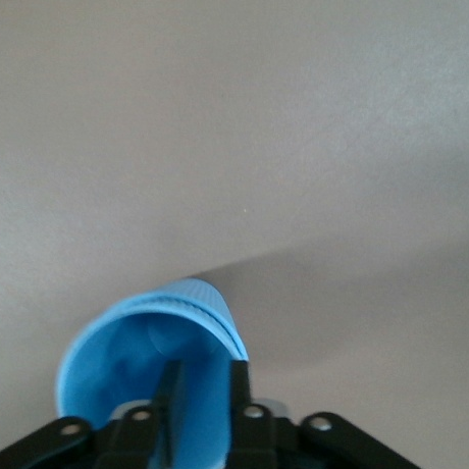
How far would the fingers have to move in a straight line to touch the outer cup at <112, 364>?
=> 2.9 inches
